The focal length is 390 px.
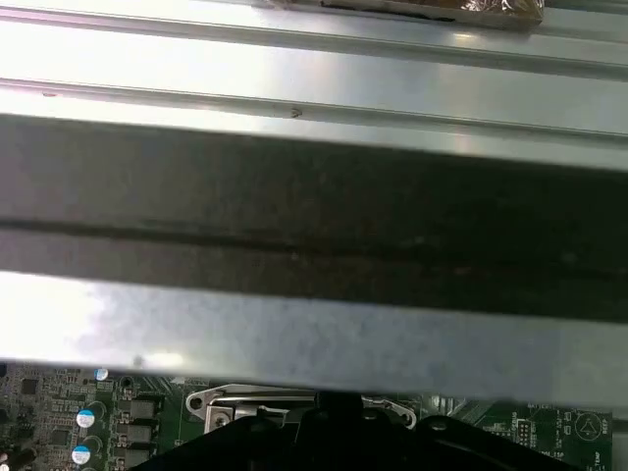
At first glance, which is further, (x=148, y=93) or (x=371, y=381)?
(x=148, y=93)

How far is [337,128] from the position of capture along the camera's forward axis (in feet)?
0.70

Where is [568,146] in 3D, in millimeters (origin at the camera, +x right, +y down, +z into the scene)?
(142, -52, 213)

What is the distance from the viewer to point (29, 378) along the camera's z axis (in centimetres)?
17.2

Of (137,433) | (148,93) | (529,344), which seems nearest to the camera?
(529,344)

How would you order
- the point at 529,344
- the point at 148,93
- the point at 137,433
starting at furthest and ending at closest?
the point at 148,93 → the point at 137,433 → the point at 529,344

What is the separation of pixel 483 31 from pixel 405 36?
0.144 feet

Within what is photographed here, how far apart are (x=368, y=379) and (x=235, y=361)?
3.9cm

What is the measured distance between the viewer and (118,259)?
11.3 centimetres

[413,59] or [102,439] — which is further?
[413,59]

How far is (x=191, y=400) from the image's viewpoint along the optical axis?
17.3cm

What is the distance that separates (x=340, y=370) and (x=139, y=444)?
0.364ft

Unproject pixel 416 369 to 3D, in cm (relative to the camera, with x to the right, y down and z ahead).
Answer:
(3.0, 3.8, 11.2)

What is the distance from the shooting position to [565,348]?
111 mm

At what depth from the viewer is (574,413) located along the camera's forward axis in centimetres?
17.7

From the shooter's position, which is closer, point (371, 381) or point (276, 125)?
point (371, 381)

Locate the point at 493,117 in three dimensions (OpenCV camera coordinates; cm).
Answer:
(10.0, -6.8, 21.3)

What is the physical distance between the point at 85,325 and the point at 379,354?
3.38 inches

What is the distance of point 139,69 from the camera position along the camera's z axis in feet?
0.69

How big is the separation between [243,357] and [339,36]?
0.593 ft

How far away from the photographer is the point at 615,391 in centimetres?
11.0

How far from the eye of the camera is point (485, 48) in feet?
0.70

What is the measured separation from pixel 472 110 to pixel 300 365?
0.570 feet
